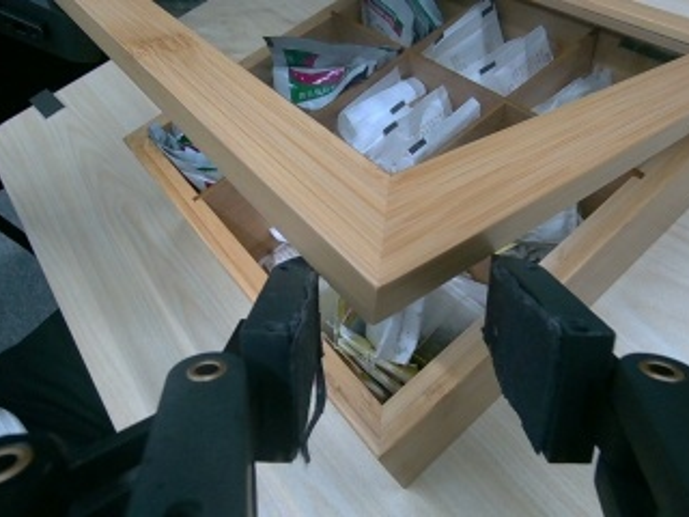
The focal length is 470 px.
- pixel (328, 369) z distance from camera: 16.7 centimeters
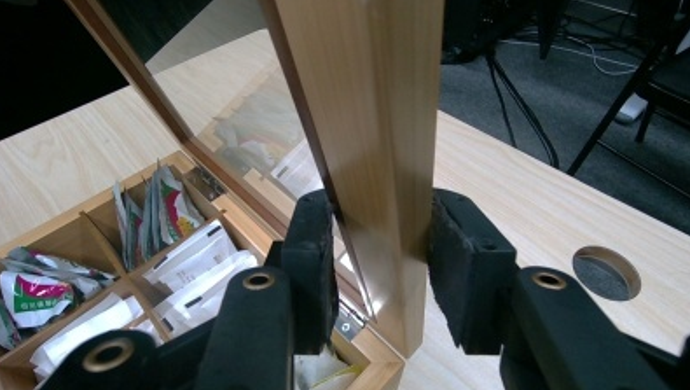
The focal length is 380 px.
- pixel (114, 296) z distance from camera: 22.3 centimeters
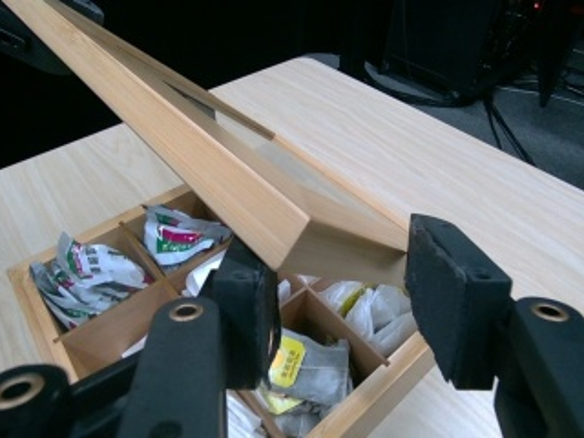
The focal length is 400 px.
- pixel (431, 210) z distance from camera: 41.6 centimeters
